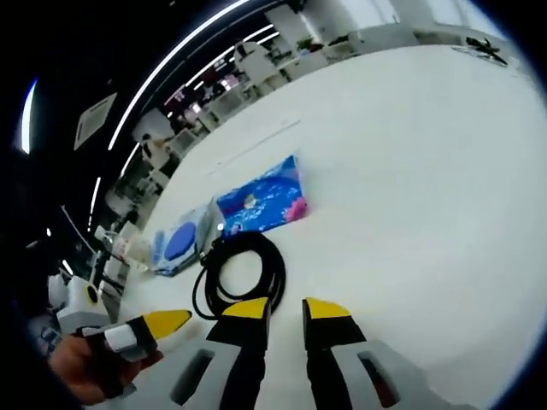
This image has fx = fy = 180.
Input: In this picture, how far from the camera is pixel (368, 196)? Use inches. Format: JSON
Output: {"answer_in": 6.5}
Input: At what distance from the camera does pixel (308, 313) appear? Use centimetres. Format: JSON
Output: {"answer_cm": 8.5}
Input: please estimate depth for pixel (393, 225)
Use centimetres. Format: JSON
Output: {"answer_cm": 13.5}
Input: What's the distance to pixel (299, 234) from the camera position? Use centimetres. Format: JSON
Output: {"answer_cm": 18.5}
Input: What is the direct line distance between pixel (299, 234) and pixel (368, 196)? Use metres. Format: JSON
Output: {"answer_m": 0.080}
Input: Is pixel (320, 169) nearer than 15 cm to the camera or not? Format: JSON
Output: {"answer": false}
